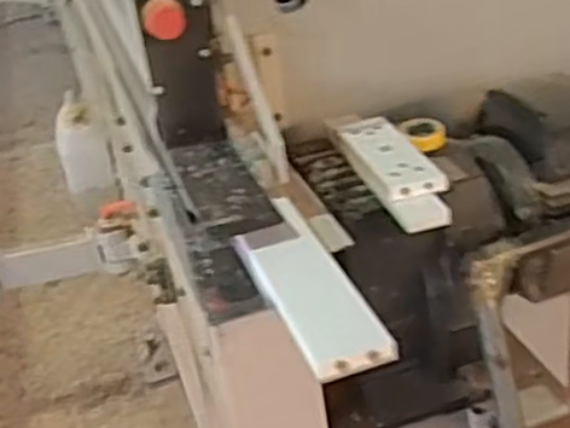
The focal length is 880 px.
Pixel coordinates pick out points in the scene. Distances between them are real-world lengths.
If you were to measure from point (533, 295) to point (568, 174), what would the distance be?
0.600 feet

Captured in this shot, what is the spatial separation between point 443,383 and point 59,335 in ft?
5.207

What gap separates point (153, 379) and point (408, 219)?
1395 millimetres

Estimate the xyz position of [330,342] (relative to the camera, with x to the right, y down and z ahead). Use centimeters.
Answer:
(4.0, 11.2, 76.3)

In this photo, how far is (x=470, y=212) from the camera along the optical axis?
3.478ft

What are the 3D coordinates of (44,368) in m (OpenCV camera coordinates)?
(-0.632, 0.408, 2.384)

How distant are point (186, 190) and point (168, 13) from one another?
0.660ft

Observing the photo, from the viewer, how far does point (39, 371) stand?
2.375 metres

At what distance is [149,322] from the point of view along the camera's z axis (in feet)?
8.003

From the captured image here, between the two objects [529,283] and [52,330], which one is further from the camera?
[52,330]

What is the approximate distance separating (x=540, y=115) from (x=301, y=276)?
1.438ft

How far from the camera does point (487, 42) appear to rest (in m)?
1.389

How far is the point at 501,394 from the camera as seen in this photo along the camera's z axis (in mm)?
1029

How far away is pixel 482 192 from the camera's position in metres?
1.068

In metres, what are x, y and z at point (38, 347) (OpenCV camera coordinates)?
(-0.667, 0.364, 2.457)

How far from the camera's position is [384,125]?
3.722 feet

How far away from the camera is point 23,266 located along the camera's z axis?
1.953 metres

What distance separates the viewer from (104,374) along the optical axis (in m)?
2.326

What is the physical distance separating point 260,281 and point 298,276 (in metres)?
0.061
